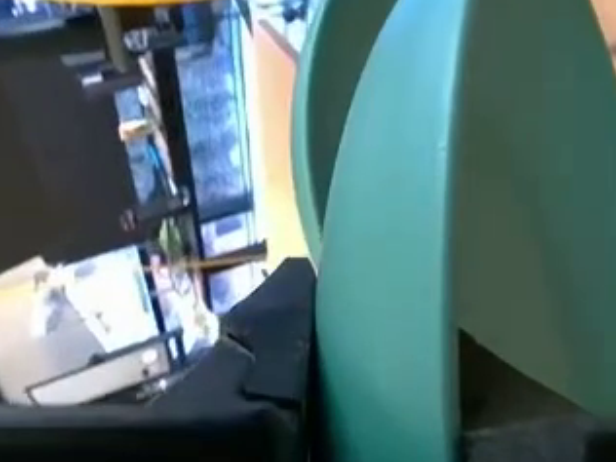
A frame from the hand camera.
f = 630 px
- Estimate the true distance between the held plate located at column 494, row 184 and pixel column 359, row 151. Measure in centimeters.
- 9 centimetres.
- Is the held plate located at column 494, row 184 or pixel column 359, row 151 the nearer one?
- Pixel column 359, row 151.
- Need to know how much deeper pixel column 127, row 351 is than pixel column 12, row 174. Measure in centimeters.
- 69 centimetres.
- What's the as-the-crow-flies distance from pixel column 381, row 192 to pixel column 8, row 164? Measure in centimeters.
- 342 centimetres.
- Along the viewing direction, how far away is pixel column 408, row 147? Measure in centimeters.
- 8 centimetres.
- Which of pixel column 8, row 164 and pixel column 381, row 192 is at the greater distance from the camera?
- Pixel column 8, row 164.
- Find out if pixel column 77, row 322 is farther than 500 centimetres from the camera
Reply YES or NO.
- NO.
- From pixel column 12, row 174, how far is pixel column 408, row 147? Measure in centimeters.
- 344 centimetres.
